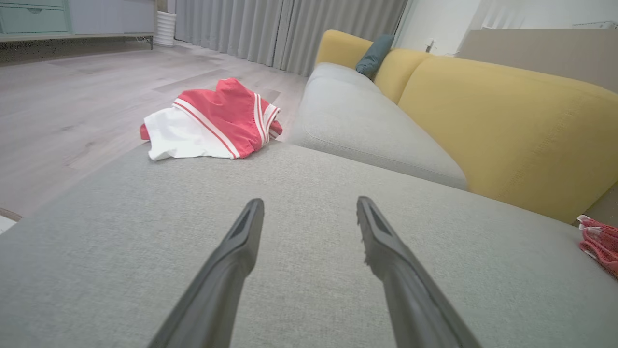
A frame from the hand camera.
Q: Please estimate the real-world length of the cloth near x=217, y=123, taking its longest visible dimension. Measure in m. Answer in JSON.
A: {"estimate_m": 0.229}
